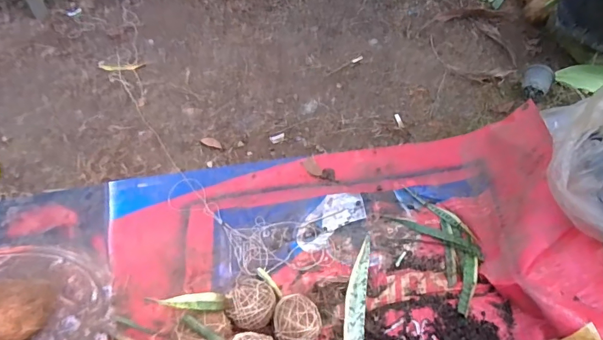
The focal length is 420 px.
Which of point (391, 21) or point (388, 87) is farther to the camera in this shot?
point (391, 21)

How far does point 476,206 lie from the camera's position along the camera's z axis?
2.486ft

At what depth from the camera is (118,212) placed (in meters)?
0.844

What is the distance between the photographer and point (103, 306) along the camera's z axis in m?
0.742

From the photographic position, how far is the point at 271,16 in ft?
4.139

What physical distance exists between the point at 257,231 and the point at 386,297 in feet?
0.839

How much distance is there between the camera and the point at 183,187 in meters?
0.870

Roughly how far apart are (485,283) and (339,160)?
14.68 inches

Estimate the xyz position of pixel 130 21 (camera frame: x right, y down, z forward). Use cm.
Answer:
(-48.8, -43.9, 128.9)

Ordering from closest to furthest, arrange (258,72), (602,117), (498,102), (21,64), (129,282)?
(602,117), (129,282), (498,102), (258,72), (21,64)

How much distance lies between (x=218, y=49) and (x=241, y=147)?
1.250 feet

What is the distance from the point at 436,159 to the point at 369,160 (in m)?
0.144

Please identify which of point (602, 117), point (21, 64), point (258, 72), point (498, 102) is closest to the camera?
point (602, 117)

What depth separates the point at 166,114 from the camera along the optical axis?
101.2 cm

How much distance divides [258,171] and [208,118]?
0.218 metres

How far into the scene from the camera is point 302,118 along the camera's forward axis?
38.63 inches

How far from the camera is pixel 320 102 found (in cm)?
100.9

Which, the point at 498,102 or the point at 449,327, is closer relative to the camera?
the point at 449,327

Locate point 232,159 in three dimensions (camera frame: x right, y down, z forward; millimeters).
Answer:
(-138, -26, 909)

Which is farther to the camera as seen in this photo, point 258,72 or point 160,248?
point 258,72

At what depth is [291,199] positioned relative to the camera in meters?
0.832

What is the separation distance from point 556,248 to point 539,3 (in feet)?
2.838

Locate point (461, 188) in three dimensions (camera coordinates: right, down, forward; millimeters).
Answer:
(323, 37, 808)
